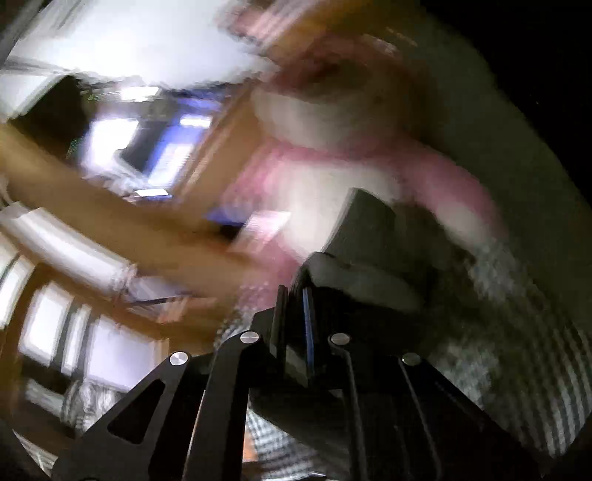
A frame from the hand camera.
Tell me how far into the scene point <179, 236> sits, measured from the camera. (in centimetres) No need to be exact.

Roughly 29 centimetres.

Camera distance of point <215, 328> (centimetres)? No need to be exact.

Roughly 42 centimetres.

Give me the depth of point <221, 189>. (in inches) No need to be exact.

Roughly 11 inches.

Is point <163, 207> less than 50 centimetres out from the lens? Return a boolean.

True

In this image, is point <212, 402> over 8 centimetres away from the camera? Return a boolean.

False

